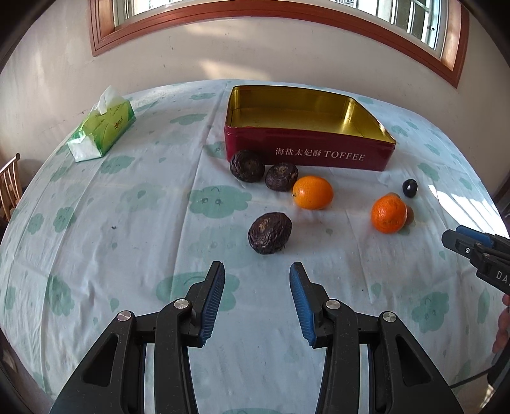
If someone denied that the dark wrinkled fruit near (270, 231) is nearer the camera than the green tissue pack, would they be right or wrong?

Wrong.

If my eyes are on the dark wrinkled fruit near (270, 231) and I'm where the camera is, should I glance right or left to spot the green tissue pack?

Left.

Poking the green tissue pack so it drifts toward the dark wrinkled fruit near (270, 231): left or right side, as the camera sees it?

Left.

